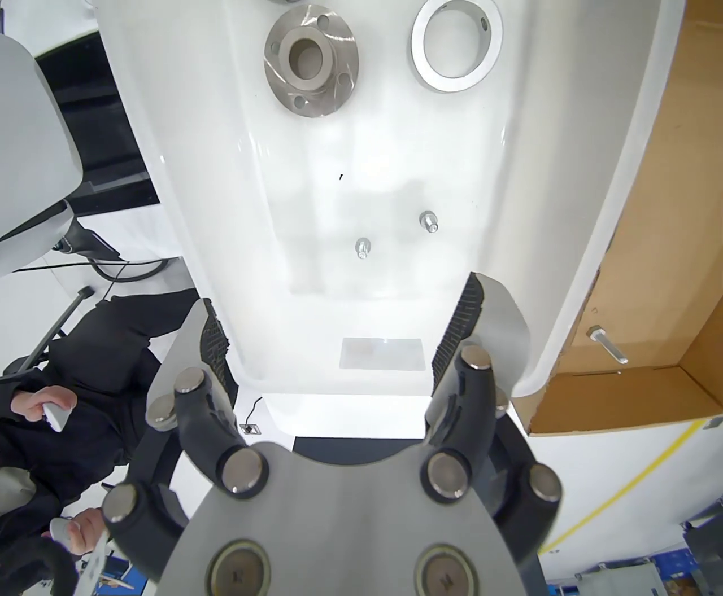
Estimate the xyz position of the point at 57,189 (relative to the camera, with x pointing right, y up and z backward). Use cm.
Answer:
(-26.1, 9.2, -23.2)

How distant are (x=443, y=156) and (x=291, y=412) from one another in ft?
1.167

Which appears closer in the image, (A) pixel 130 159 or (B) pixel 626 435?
(A) pixel 130 159

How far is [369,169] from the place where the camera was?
0.628 feet

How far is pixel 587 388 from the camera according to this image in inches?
10.38

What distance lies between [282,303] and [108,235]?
0.606m

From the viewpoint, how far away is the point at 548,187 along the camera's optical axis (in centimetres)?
18.4

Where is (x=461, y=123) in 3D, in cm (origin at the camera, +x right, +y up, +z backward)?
(7.5, 10.8, -17.0)

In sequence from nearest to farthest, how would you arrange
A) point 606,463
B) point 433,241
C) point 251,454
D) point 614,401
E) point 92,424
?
point 251,454
point 433,241
point 614,401
point 92,424
point 606,463

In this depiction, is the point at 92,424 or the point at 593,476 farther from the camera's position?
the point at 593,476

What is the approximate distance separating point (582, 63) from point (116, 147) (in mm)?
732

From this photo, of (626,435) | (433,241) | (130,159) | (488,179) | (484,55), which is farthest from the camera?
(626,435)

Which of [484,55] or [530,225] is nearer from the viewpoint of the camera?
[484,55]

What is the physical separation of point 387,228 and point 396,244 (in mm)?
16

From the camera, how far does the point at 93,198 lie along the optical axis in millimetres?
577

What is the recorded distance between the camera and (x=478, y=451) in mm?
63

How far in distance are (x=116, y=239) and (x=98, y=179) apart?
0.134 meters

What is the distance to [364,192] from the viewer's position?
0.658ft

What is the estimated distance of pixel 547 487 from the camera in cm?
6.3

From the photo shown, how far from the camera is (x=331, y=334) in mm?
285

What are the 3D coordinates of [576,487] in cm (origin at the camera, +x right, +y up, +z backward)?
(194.5, -165.8, -206.5)

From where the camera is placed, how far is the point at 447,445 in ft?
0.207

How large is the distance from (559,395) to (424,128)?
0.939ft
